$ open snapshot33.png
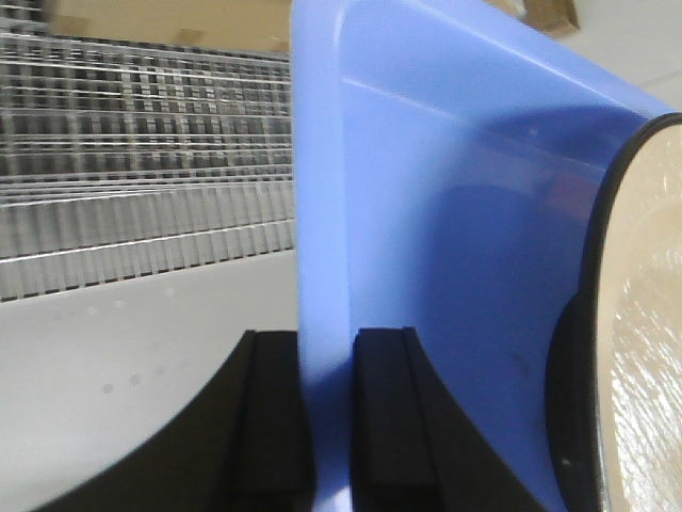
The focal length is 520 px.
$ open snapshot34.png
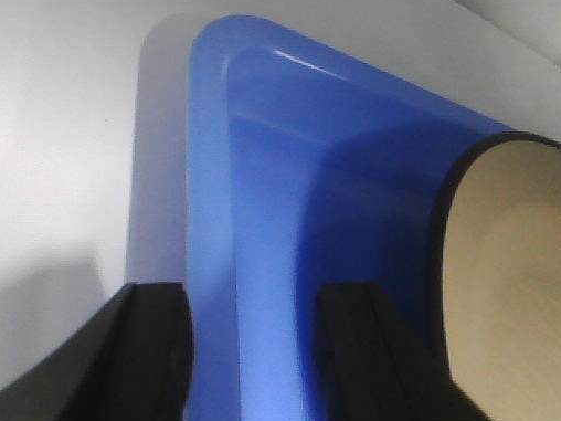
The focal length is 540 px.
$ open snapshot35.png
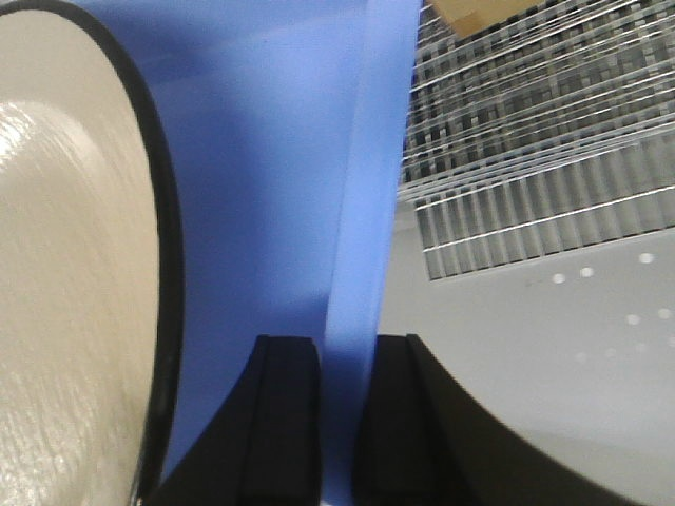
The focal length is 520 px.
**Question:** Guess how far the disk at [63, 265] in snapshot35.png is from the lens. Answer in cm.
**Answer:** 15.8 centimeters.

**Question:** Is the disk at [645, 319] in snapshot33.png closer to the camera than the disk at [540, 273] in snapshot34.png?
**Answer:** Yep.

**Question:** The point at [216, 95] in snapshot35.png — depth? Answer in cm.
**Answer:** 18.8 centimeters.

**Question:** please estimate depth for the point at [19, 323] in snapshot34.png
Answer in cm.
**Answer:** 13.4 centimeters.

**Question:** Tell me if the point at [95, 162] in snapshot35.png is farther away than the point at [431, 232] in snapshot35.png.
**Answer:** Nope.

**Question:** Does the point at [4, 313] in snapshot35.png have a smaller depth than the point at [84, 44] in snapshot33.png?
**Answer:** Yep.

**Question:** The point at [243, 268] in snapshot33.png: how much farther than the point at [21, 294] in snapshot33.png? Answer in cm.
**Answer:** 26.7 centimeters.

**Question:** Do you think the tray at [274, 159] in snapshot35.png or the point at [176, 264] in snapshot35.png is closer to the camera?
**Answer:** The point at [176, 264] in snapshot35.png.

